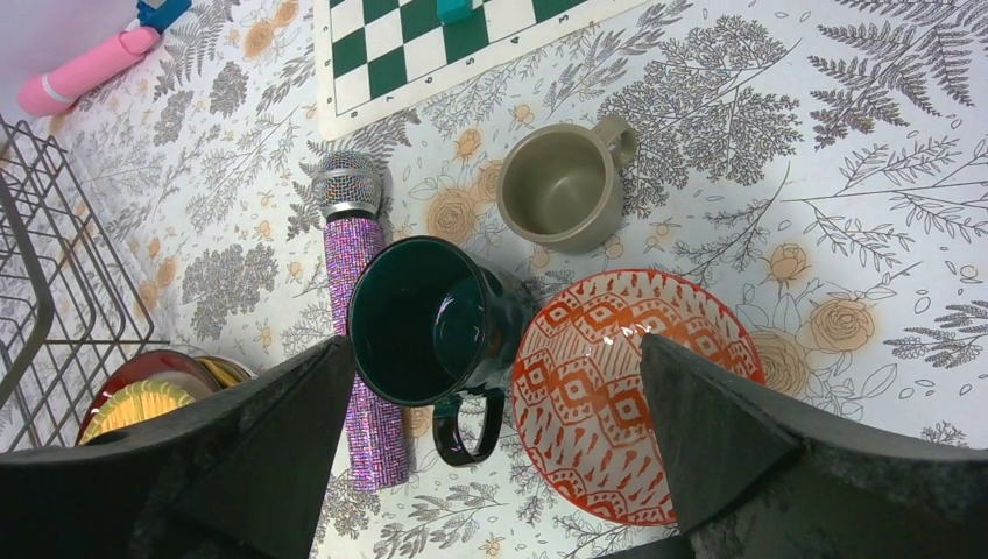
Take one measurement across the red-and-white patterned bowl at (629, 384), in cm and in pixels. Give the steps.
Physical span ≈ 11.8 cm
Edges: (558, 492), (692, 283)
Apparent span = √((692 - 558)² + (492 - 283)²) = 248 px
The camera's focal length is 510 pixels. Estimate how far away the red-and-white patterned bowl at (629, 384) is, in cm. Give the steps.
Depth = focal length × physical span / apparent span = 510 × 11.8 / 248 = 24.3 cm
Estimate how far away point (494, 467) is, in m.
0.318
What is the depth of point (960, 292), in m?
0.231
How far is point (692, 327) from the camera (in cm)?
23.3
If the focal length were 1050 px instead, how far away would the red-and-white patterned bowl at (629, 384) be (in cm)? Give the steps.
Depth = focal length × physical span / apparent span = 1050 × 11.8 / 248 = 50.0 cm
